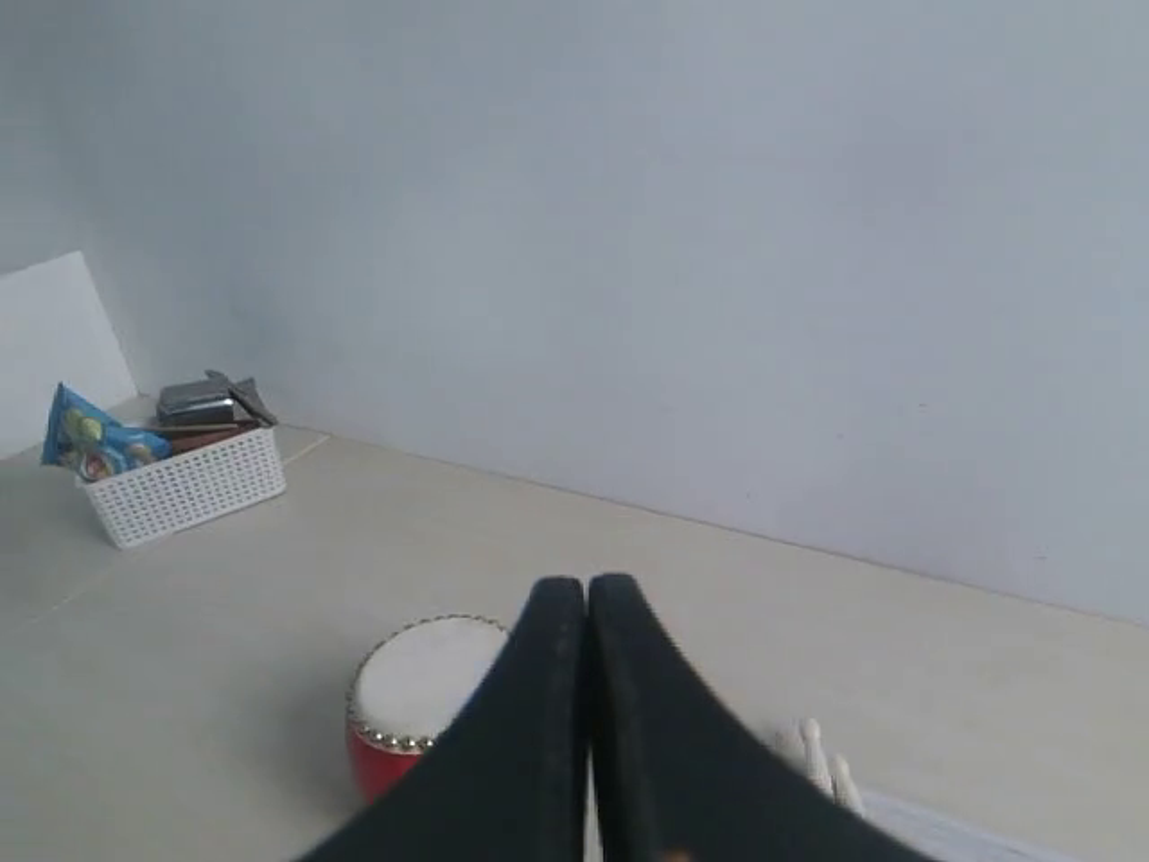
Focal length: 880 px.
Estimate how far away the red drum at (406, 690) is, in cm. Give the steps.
Real size ~ 12.2 cm
Edges: (349, 757), (471, 616)
Size in pixels = sqrt((471 - 349)**2 + (757 - 616)**2) = 186 px
Depth = focal length * real size / size in pixels = 880 * 12.2 / 186 = 57.7 cm
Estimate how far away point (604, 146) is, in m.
0.76
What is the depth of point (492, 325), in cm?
94.3
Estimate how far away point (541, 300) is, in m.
0.89
